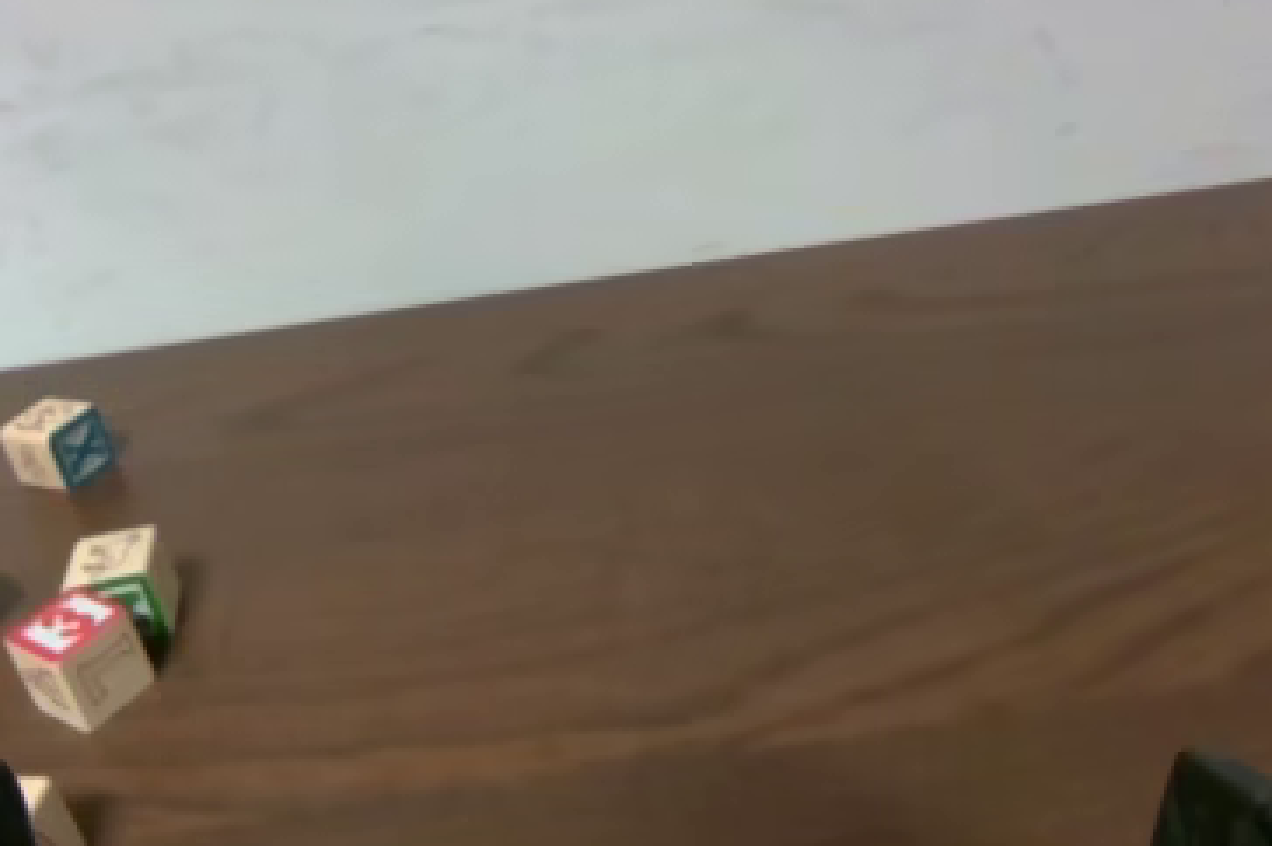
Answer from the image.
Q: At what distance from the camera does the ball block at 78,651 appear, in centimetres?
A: roughly 35.1 cm
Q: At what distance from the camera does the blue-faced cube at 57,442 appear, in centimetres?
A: roughly 47.9 cm
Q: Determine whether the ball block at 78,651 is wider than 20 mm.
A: yes
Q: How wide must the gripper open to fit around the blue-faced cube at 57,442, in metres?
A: roughly 0.043 m
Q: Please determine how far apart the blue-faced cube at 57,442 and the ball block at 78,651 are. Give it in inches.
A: roughly 6.2 in
